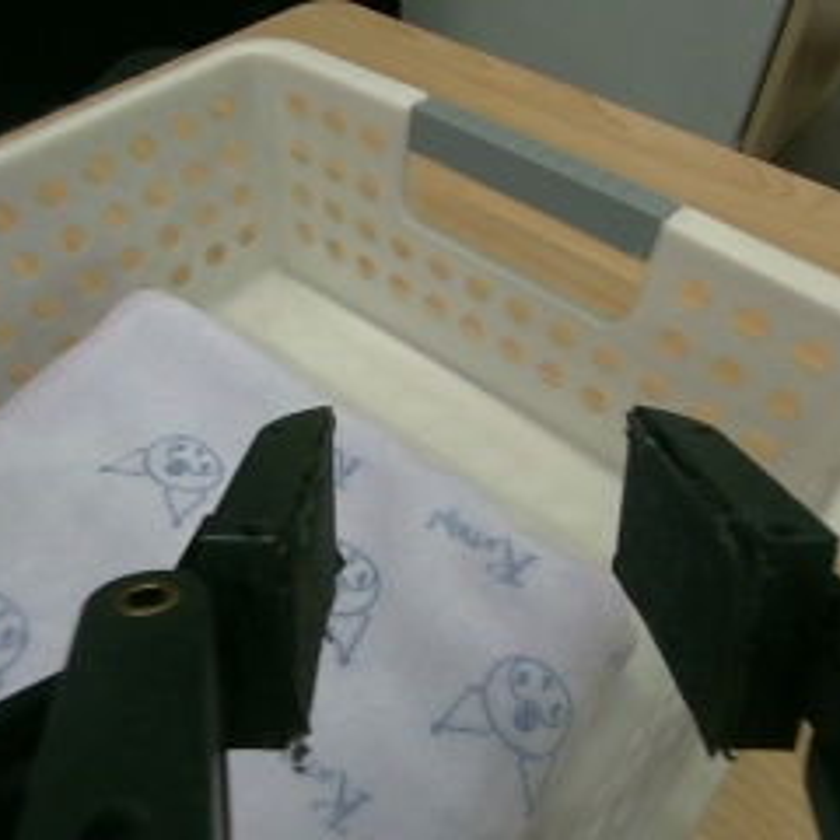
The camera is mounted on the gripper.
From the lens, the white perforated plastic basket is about 16.9 centimetres away.
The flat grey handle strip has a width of 1.5 centimetres.
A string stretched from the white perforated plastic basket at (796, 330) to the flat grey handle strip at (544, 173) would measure 7.1 centimetres.
